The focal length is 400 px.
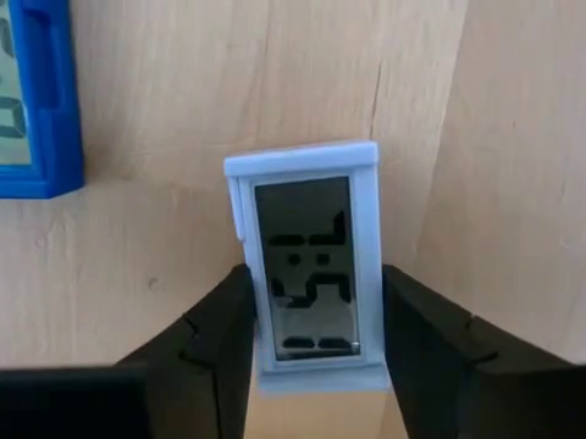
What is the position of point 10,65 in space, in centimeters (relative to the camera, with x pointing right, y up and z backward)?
(-6.2, 3.4, -8.4)

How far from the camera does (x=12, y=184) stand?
8.8cm

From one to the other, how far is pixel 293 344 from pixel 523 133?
0.077m

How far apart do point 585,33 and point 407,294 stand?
7.4cm

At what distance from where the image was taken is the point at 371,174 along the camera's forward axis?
87 millimetres

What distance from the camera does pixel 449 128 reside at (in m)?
0.099

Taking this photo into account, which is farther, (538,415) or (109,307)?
(109,307)

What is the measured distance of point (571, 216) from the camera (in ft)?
0.340

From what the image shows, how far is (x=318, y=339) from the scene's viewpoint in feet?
0.324

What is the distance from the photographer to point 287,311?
9.7 centimetres

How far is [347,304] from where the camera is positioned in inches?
3.79

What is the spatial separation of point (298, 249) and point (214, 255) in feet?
0.088

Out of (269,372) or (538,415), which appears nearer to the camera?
(538,415)

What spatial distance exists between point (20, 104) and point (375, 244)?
8.6 centimetres

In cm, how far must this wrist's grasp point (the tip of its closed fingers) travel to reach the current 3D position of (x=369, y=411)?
4.4

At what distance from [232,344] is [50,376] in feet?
0.127

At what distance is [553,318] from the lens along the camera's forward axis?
111 mm

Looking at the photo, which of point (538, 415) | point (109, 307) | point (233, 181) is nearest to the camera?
point (538, 415)

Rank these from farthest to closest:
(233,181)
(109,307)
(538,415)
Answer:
(109,307), (233,181), (538,415)

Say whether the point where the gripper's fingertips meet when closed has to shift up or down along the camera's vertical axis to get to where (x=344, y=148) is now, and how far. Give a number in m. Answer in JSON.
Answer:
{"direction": "up", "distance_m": 0.033}

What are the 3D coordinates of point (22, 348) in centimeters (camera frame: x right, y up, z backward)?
(-8.0, -3.8, -11.5)

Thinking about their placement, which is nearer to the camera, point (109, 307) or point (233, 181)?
point (233, 181)

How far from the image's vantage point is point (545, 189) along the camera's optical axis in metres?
0.102

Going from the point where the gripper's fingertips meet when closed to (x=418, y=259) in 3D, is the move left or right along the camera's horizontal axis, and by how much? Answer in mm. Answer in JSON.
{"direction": "right", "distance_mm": 26}

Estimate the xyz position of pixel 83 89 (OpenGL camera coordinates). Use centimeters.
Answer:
(-5.2, 3.3, -9.7)

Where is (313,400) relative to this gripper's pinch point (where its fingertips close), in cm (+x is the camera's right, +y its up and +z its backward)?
(-0.2, -3.6, -0.9)

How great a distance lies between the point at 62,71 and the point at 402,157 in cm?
8.4
